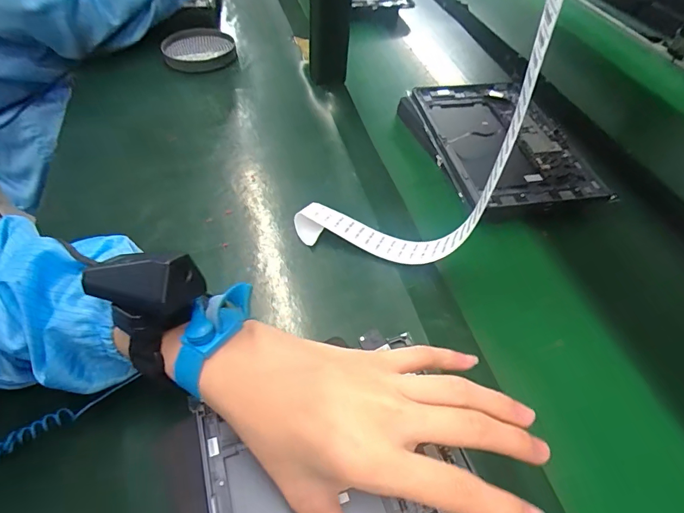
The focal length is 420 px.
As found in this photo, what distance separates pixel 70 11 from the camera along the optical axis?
58.1cm

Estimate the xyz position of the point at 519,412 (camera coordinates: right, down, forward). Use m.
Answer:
(0.106, 0.093, 0.250)

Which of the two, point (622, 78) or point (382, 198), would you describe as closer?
point (382, 198)

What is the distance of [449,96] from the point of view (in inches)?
23.85

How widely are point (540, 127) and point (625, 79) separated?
1.235 feet

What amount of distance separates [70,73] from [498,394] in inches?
31.20

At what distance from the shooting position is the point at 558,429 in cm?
42.7

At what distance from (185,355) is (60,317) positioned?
9.1cm

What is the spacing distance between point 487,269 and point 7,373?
1.337 ft

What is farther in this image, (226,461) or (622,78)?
(622,78)

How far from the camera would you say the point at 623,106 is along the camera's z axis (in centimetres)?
80.7

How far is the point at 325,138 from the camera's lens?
0.565m

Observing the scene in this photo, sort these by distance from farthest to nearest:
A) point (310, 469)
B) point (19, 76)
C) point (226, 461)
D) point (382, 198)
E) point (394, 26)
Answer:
point (394, 26) > point (19, 76) > point (382, 198) > point (226, 461) > point (310, 469)

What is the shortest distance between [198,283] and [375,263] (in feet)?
0.679

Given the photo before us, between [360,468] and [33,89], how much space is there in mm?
810

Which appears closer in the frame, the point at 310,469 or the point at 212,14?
the point at 310,469

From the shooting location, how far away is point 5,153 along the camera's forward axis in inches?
30.33

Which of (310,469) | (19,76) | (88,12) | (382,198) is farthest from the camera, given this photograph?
(19,76)

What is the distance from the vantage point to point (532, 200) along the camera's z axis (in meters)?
0.465

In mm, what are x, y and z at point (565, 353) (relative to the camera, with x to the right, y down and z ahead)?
(225, 98, 422)

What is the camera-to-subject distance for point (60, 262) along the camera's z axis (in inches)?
11.15

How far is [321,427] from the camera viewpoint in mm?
219

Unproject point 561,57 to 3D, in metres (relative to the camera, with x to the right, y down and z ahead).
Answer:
(0.427, -0.386, 0.813)
